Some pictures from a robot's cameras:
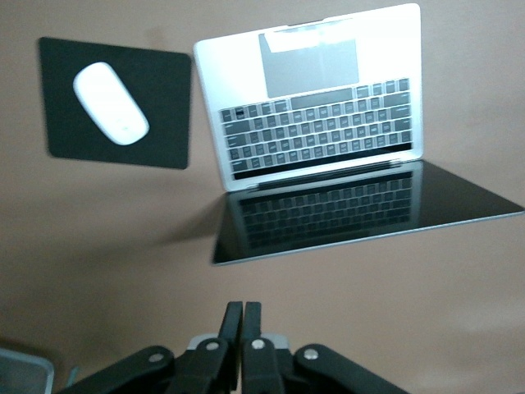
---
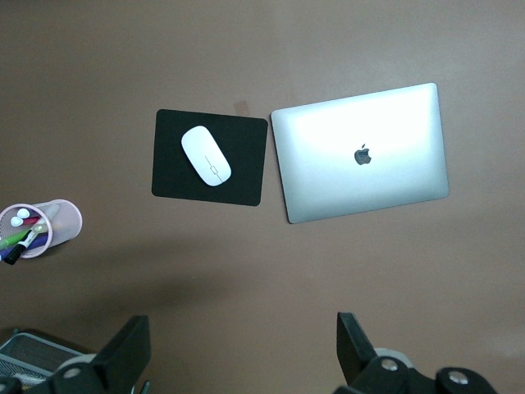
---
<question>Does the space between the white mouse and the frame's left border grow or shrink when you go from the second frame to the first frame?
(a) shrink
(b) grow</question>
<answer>a</answer>
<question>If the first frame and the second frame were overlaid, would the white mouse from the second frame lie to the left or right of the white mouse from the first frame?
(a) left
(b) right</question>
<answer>b</answer>
